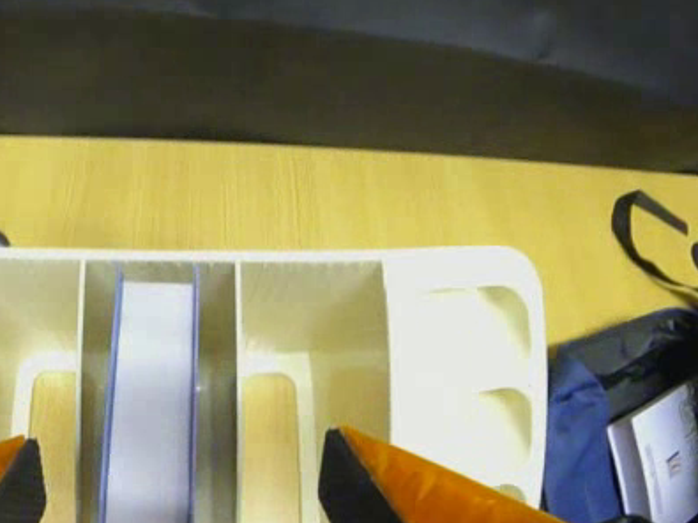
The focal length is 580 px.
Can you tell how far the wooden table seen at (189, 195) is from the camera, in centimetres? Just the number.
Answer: 50.7
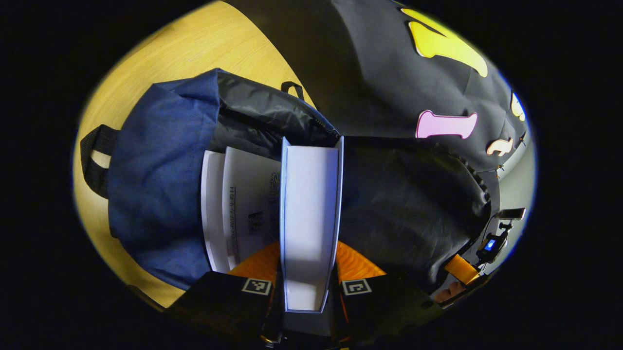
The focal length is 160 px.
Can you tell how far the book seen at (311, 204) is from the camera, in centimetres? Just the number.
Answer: 9.5
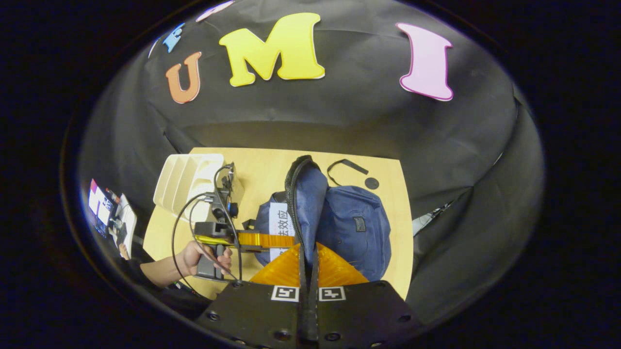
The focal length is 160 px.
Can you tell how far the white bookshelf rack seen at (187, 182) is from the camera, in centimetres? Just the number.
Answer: 42.0
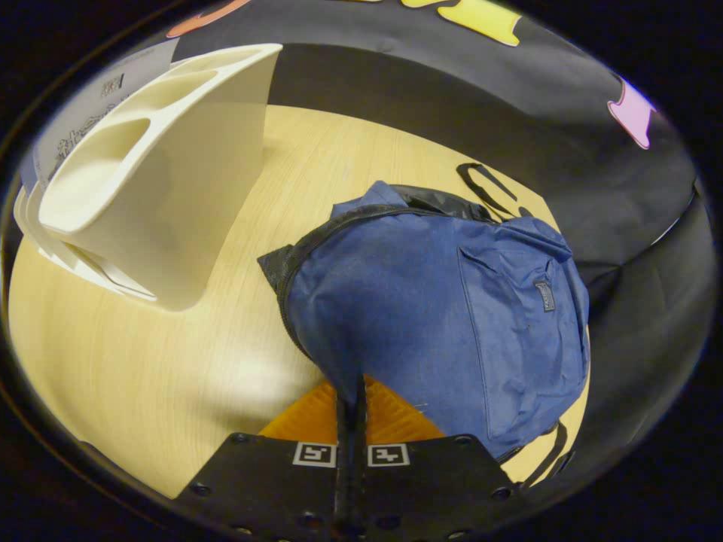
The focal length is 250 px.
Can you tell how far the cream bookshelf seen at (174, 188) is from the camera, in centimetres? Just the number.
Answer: 9.3
